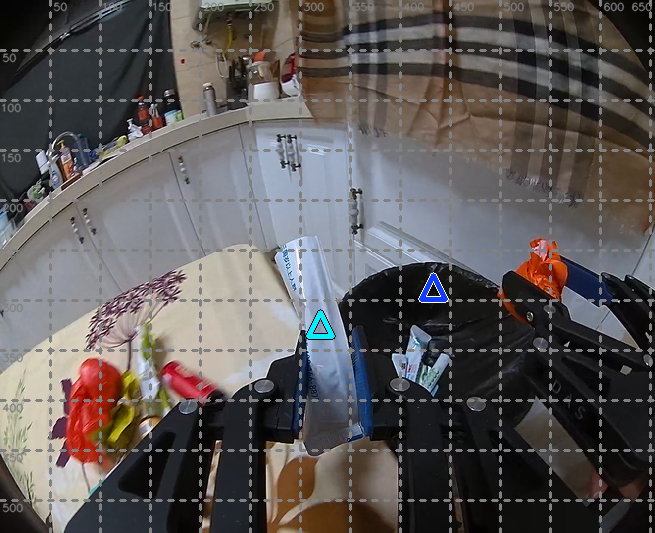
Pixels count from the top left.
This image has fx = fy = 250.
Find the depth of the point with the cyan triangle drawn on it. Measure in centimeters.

About 10.5 cm.

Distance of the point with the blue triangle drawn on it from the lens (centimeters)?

About 36.4 cm.

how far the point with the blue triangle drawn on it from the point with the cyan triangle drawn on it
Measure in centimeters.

About 30.6 cm.

